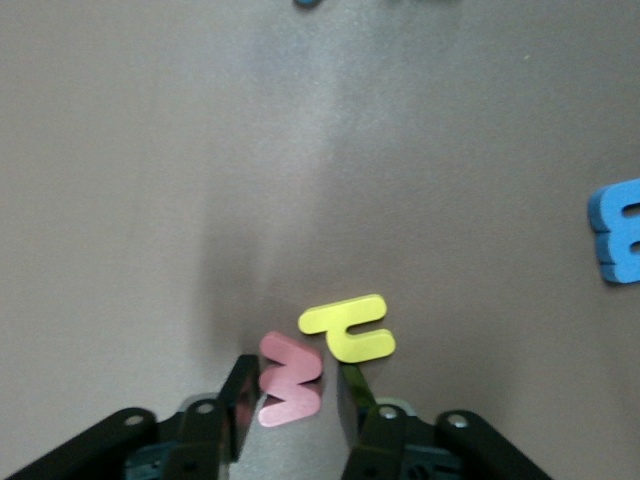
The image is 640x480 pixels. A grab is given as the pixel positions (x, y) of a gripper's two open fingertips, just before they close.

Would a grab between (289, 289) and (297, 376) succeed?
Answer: No

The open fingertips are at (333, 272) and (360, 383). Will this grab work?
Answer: Yes

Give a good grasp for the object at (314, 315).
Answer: [[336, 271], [356, 382]]

